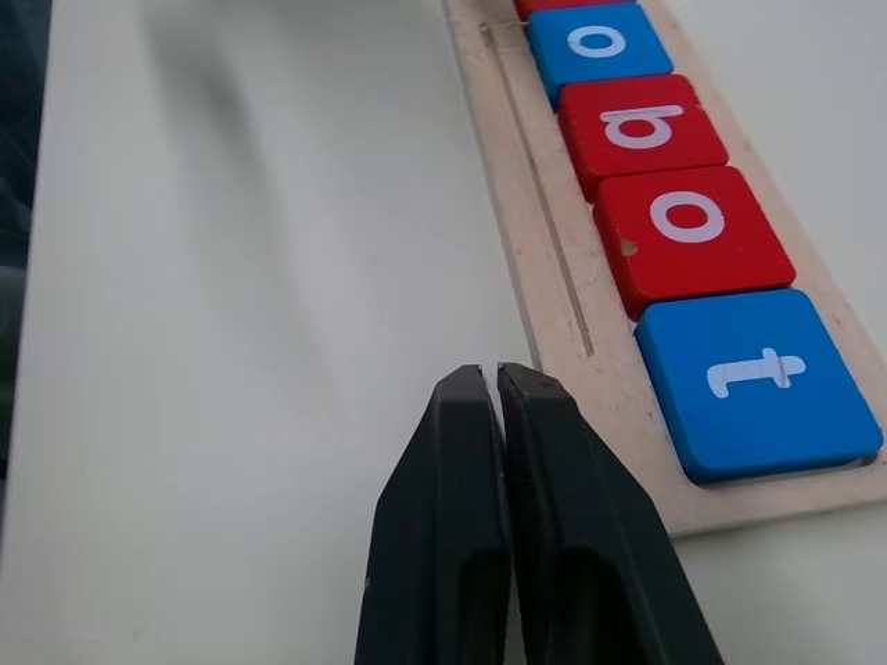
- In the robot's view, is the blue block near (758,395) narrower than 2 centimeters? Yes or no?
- No.
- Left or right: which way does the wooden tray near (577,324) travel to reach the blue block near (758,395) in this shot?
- Right.
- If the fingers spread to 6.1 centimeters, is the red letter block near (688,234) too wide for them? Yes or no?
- No.
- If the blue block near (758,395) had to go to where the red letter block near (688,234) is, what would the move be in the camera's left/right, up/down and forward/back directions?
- Left by 0.5 centimeters; up by 3.0 centimeters; forward by 1.5 centimeters.
